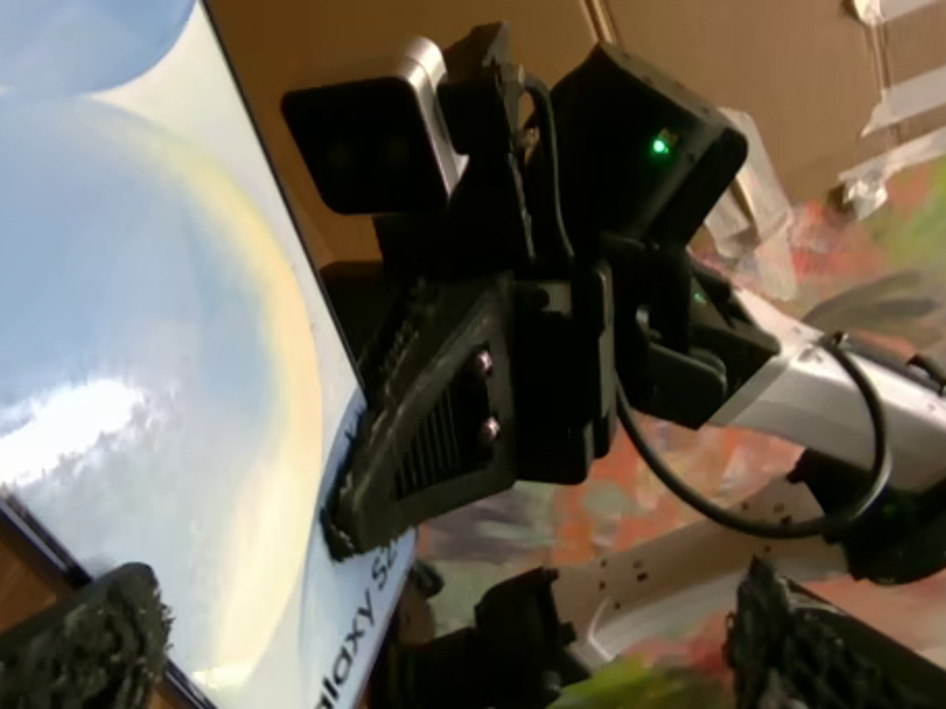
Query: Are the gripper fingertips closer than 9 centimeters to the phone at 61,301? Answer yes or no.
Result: yes
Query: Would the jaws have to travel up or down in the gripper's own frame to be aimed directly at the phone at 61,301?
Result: up
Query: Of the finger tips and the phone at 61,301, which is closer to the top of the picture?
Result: the phone at 61,301
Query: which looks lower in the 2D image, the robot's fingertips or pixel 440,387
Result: the robot's fingertips
